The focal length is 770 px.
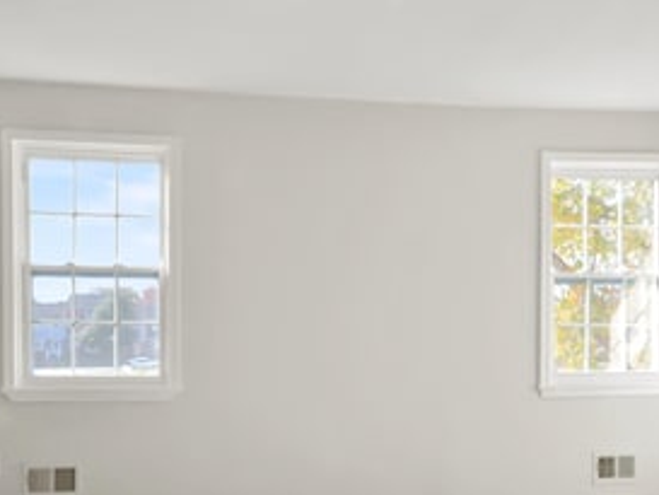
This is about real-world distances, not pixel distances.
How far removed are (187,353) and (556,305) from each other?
248cm

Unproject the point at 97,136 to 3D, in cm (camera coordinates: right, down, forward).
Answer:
(-141, -66, 476)

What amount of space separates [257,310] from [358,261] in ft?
2.36

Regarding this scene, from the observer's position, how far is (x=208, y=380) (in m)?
4.73

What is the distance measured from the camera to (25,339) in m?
4.62

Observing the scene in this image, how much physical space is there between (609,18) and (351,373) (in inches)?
97.7

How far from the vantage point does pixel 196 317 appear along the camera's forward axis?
15.6 feet

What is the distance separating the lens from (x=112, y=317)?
477 cm

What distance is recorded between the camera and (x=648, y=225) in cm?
537

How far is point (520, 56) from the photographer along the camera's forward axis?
14.0 feet

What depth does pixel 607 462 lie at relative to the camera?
504 centimetres

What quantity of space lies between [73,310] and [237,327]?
3.33ft

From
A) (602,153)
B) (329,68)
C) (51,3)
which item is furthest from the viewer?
(602,153)

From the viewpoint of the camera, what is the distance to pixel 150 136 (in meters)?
4.82

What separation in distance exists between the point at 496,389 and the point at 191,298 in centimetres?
205

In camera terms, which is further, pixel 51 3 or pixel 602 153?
pixel 602 153

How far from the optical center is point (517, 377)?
5.02 meters

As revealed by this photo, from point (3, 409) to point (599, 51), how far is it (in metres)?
3.93

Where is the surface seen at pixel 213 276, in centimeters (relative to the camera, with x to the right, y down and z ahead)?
(-72, 19, 480)

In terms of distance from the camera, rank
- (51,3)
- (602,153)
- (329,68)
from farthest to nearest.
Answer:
(602,153) > (329,68) > (51,3)

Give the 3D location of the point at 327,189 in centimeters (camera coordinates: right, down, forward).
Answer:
(-2, -35, 497)
